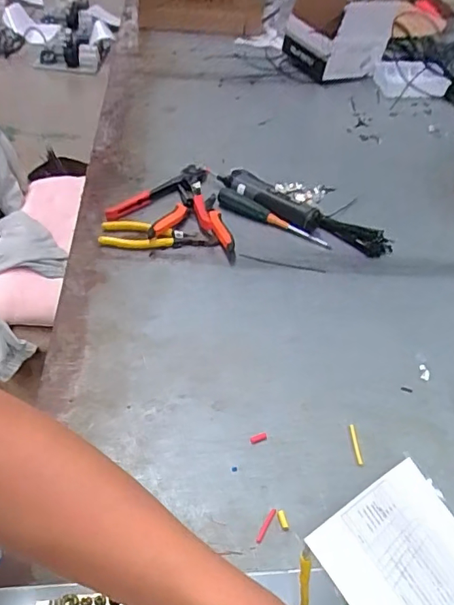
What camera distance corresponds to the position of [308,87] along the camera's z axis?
1.14 meters

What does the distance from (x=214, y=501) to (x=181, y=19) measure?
1.19 meters

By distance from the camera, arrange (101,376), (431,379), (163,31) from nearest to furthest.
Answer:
(101,376) < (431,379) < (163,31)

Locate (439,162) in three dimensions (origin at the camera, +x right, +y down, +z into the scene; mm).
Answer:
(381, -228, 1017)

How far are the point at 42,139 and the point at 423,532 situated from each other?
2.01 m

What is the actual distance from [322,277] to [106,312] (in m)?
0.30

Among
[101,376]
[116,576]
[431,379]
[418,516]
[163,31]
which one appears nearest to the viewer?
[116,576]

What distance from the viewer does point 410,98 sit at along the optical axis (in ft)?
3.83

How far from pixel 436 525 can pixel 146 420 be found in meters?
0.29

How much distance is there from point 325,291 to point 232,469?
311mm

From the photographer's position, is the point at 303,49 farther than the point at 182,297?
Yes

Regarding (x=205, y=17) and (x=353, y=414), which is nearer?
(x=353, y=414)

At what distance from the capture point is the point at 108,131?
92.3 centimetres

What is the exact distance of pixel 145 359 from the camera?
0.55 metres

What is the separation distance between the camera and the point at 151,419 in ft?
1.61

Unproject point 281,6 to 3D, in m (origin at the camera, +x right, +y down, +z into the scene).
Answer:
(0.120, -0.682, 1.452)

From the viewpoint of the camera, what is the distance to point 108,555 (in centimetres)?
21.3

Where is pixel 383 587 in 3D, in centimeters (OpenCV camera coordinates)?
(10.1, 18.2, 27.8)

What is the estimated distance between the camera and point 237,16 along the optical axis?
4.305 feet

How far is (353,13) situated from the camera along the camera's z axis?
45.79 inches

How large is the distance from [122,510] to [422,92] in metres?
1.18

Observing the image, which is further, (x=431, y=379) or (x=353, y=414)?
(x=431, y=379)

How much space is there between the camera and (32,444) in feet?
0.76
